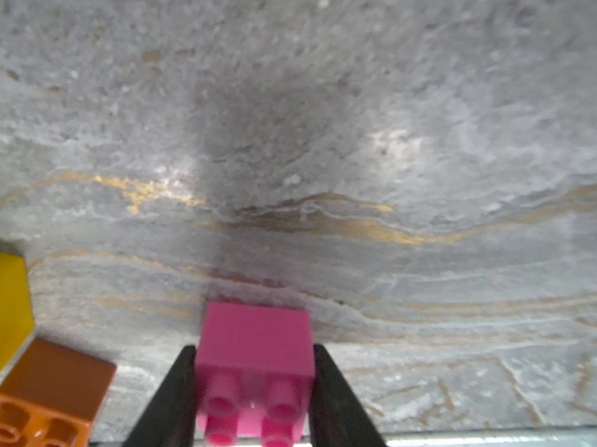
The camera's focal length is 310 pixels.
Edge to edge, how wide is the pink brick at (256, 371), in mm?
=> ~31 mm.
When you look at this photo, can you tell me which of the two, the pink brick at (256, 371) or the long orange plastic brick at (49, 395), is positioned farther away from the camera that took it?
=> The long orange plastic brick.
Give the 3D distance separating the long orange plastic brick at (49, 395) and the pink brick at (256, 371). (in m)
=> ~0.073 m.
